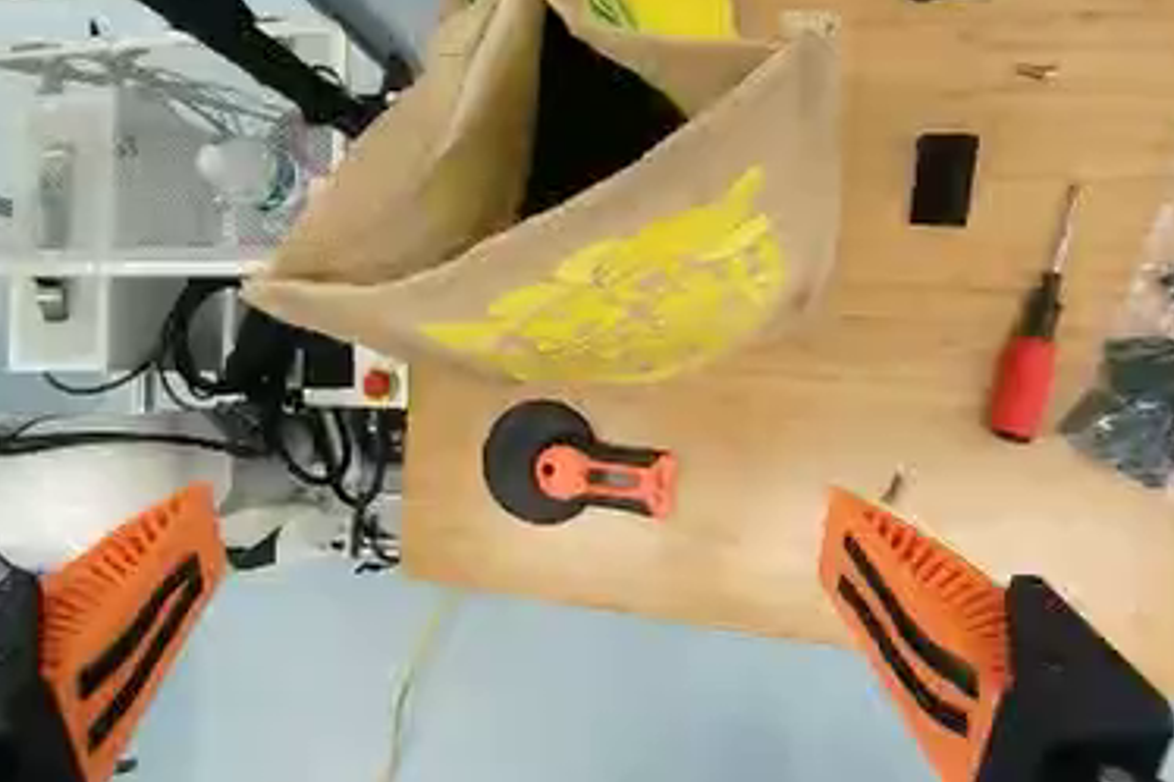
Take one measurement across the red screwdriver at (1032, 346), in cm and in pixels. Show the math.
Physical size ≈ 17.4 cm
Opposite edges: (1010, 437), (1072, 187)
Size in the image = √((1072 − 1010)² + (437 − 187)²) = 258 px
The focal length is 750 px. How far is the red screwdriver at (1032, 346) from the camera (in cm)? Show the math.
Distance = focal length × physical size / size in the image = 750 × 17.4 / 258 = 50.6 cm
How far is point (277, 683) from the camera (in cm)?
139.2
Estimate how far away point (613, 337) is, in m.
0.365
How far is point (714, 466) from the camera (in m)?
0.546
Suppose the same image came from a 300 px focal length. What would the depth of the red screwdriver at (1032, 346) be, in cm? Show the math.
Distance = focal length × physical size / size in the image = 300 × 17.4 / 258 = 20.2 cm
